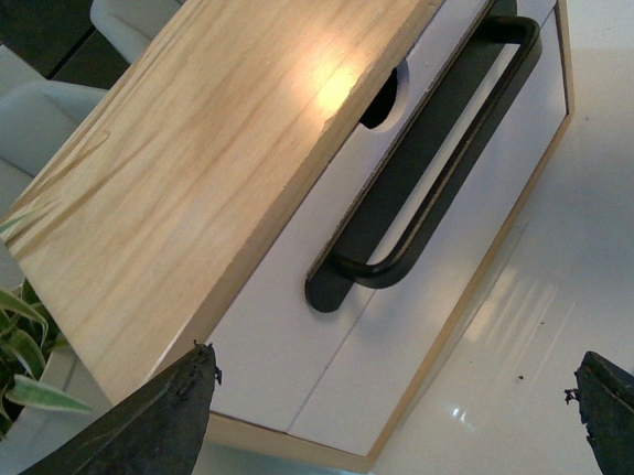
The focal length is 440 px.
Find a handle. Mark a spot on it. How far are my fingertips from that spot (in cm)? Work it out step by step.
Where the fingertips would meet: pixel (391, 363), depth ≈ 10.2 cm
Handle: pixel (342, 267), depth ≈ 20.2 cm
Forward = object depth − fingertip depth = 20.2 − 10.2 = 10.0 cm
Right of the fingertips ≈ -1.3 cm
Down from the fingertips ≈ -2.3 cm
Distance = √(forward² + right² + down²) = √(10.0² + (-1.3)² + (-2.3)²) = 10.3 cm
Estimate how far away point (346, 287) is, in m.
0.214
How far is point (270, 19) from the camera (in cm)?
26.2
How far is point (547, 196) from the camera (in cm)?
36.6
